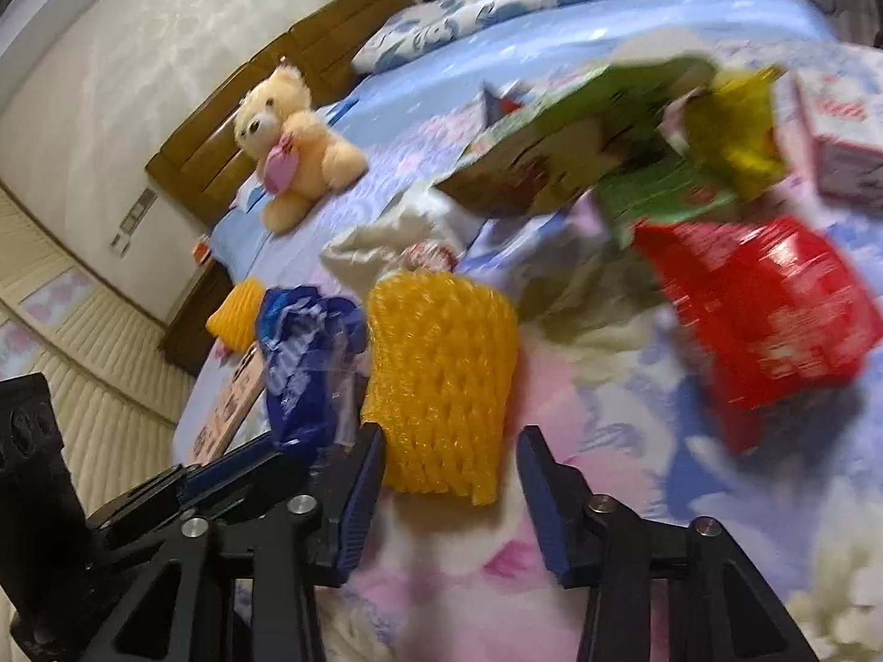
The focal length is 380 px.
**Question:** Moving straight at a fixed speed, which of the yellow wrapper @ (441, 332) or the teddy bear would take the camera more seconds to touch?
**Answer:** The teddy bear

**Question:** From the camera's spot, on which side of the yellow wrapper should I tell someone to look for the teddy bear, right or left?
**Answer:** Left

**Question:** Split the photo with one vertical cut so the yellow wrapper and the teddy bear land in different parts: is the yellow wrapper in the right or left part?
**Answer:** Right

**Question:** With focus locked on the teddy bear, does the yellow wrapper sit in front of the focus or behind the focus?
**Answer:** In front of the focus

